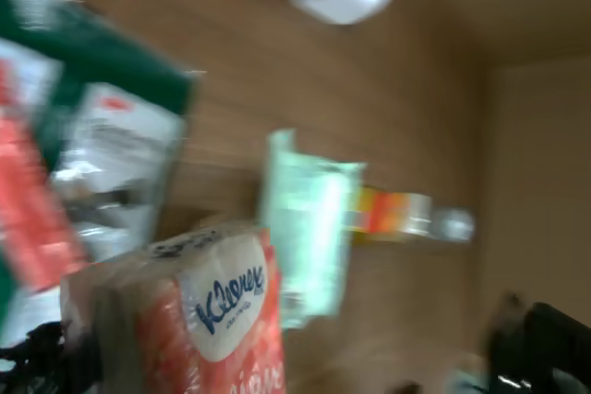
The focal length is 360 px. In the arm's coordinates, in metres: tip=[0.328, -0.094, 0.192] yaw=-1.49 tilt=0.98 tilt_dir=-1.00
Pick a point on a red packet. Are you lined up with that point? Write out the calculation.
Red packet: pixel (42, 246)
Spot straight below the gripper: (279, 304)
Error right in the picture ≈ -0.023 m
Error up in the picture ≈ 0.002 m
Picture right, in the arm's axes = (cos(yaw), sin(yaw)) = (cos(-1.49), sin(-1.49)) = (0.081, -0.997)
Picture up, in the arm's axes = (-sin(yaw), cos(yaw)) = (0.997, 0.081)
Move = error right × picture right + error up × picture up = -0.023 × (0.081, -0.997) + 0.002 × (0.997, 0.081) = (0.000, 0.023) m
Goal = tip + move = (0.328, -0.094) + (0.000, 0.023) = (0.328, -0.071) m
Distance to move = √(0.000² + 0.023²) = 0.023 m
Lined up (within 0.02 m)? 0.023 ≥ 0.02, so no
